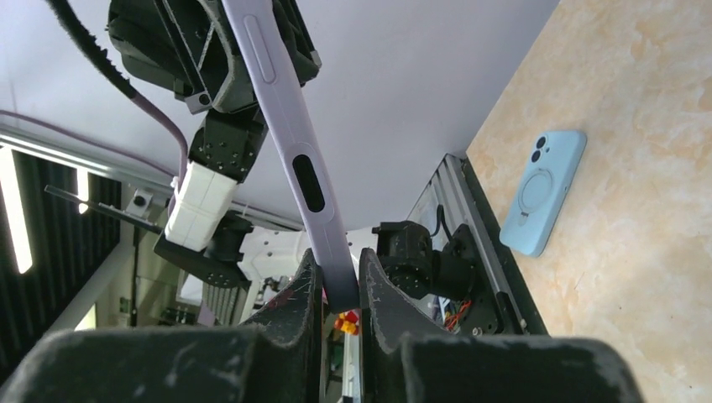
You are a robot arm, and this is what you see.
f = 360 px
Q1. The point at x=182, y=74 is how far from the camera?
A1. 0.281m, roughly.

Q2. Tell me which of the point at x=595, y=122 and the point at x=126, y=305 sits nearer to the lens.
A2. It's the point at x=595, y=122.

Q3. I'd like to know which is nearer the camera: the point at x=255, y=306 or the point at x=177, y=253.
A3. Pretty sure it's the point at x=177, y=253.

Q4. What's the depth of the point at x=392, y=59 in this frame?
A4. About 0.634m from the camera.

Q5. Find the real distance, not the image one, between the point at x=595, y=122 and the point at x=182, y=74.
A5. Just about 0.411m.

Q6. Find out if the point at x=366, y=96 is farther than 1.1m from the camera
(Y/N)
A6. N

